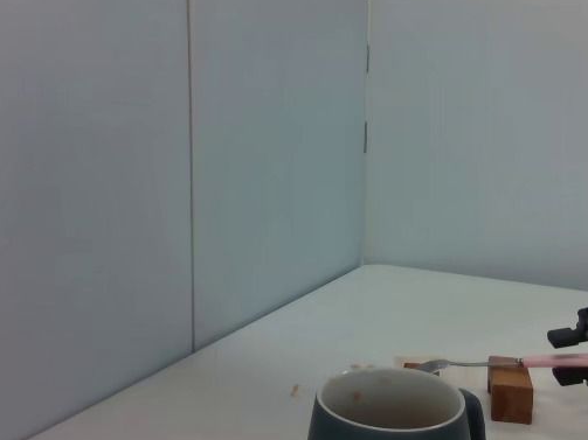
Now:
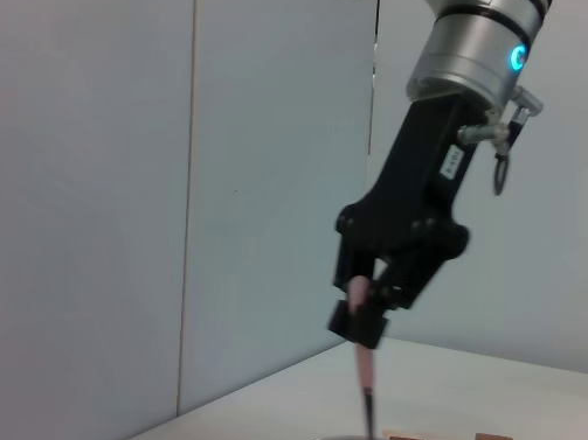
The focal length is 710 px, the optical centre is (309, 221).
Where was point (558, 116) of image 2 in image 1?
[561, 33]
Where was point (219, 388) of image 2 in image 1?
[232, 322]
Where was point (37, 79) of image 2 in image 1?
[33, 19]
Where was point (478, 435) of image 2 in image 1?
[492, 358]
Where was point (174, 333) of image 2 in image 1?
[186, 272]
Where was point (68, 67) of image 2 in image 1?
[63, 4]
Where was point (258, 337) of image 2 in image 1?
[267, 272]
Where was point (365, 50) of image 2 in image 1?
out of view
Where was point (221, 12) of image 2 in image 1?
out of view
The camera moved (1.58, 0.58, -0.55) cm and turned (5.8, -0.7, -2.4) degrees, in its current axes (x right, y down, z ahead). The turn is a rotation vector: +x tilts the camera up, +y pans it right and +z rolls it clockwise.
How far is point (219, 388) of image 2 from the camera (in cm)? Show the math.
Match in image 1: (232, 322)
Lens distortion: small
Corrected for the turn = (232, 322) rotated by (-5.8, 0.7, 2.4) degrees = (234, 393)
Shift in x = 234 − 219 = 15 px
Pixels from centre = 234 − 309 = -75 px
Depth = (focal length × move right − pixels from centre × move ahead) / shift = (710 × 1.58 − (-75) × (-0.55)) / 15 = (1121.8 − 41.25) / 15 = 1080.55 / 15 = 72.0 cm
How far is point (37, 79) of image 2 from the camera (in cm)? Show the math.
Match in image 1: (33, 19)
Lens distortion: small
Corrected for the turn = (33, 19) rotated by (-5.8, 0.7, 2.4) degrees = (56, 85)
Shift in x = 56 − 37 = 19 px
Pixels from centre = 56 − 309 = -253 px
Depth = (focal length × move right − pixels from centre × move ahead) / shift = (710 × 1.58 − (-253) × (-0.55)) / 19 = (1121.8 − 139.15) / 19 = 982.65 / 19 = 51.7 cm
